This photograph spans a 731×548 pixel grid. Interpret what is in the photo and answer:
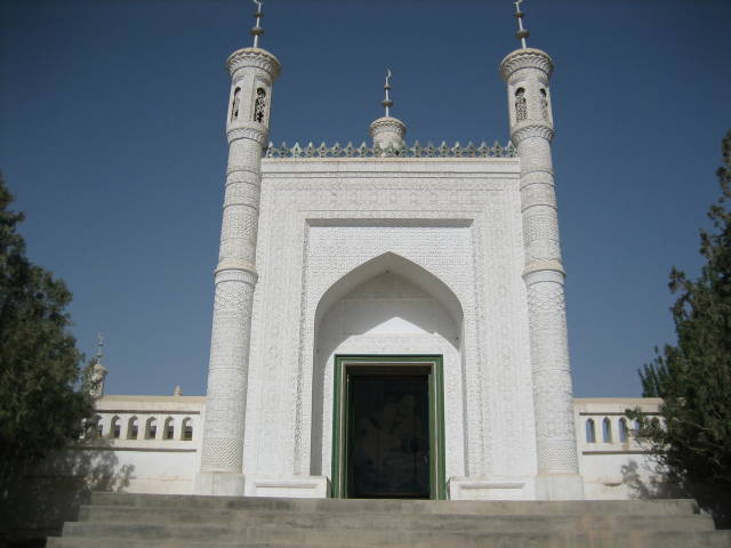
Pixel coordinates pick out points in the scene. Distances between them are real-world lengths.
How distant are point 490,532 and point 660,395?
3.67 m

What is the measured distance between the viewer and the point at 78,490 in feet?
27.1

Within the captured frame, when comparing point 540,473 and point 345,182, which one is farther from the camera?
point 345,182

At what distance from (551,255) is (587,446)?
7.78 ft

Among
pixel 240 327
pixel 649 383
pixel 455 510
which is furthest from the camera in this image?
pixel 649 383

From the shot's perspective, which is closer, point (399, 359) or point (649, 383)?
point (399, 359)

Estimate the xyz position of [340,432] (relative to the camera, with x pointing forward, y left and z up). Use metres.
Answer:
(9.27, 0.32, -2.07)

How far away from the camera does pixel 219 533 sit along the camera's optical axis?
5.54m

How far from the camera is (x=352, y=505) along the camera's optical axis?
6262mm

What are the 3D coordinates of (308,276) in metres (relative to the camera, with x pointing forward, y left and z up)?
(9.27, 0.74, -0.04)

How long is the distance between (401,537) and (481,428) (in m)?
3.30

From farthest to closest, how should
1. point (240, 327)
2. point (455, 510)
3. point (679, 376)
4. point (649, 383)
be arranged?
point (649, 383) → point (240, 327) → point (679, 376) → point (455, 510)

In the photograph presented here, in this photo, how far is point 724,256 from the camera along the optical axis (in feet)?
25.6

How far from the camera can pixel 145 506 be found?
6234 millimetres

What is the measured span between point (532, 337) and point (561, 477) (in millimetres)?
1680

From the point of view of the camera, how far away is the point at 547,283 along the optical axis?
8.74 m

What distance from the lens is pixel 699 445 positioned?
7.23 m

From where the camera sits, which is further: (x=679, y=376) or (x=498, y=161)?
(x=498, y=161)

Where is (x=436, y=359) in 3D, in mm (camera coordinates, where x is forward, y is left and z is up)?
(9633, -970, -1156)

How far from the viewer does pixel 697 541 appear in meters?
5.55

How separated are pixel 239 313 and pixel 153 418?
5.57 feet

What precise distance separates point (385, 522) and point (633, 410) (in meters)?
3.74

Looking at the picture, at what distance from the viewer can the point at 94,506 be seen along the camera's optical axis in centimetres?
611
